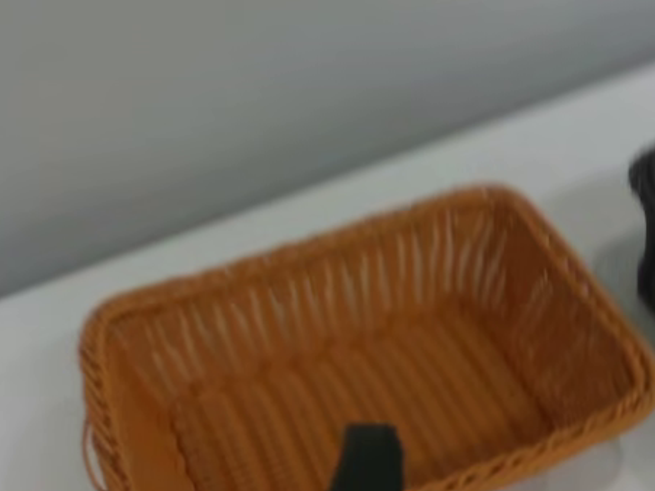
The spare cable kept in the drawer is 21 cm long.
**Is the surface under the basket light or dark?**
Light, it's white

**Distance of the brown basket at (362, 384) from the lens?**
Roughly 56.3 cm

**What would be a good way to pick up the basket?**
Grip it firmly by its raised rim and keep it level as you lift.

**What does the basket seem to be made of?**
Woven wicker or wicker-like plastic

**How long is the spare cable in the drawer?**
21 cm

